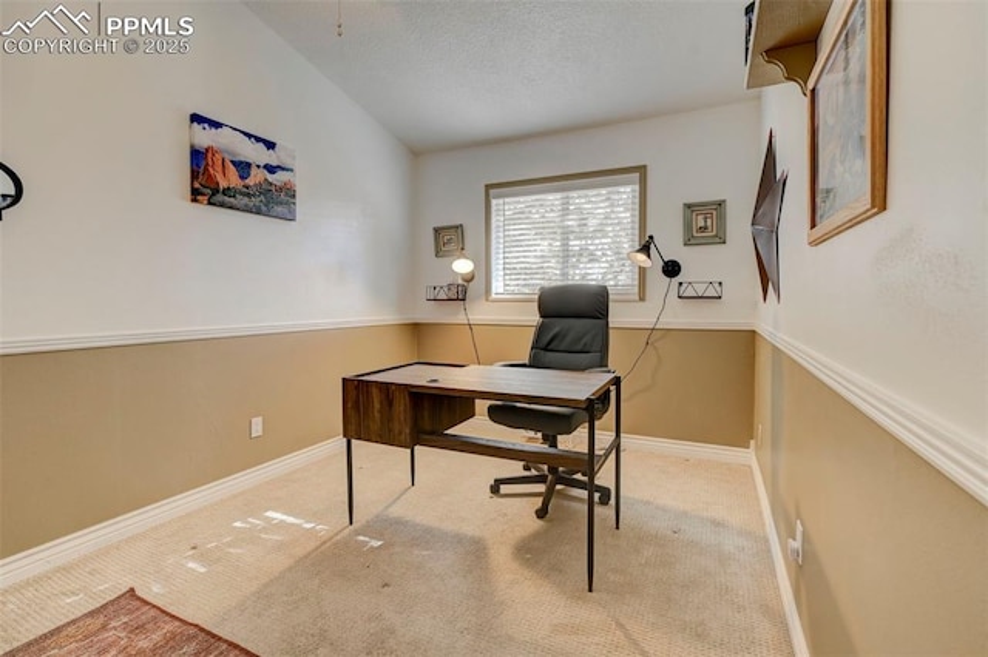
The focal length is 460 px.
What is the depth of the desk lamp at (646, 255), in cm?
311.1
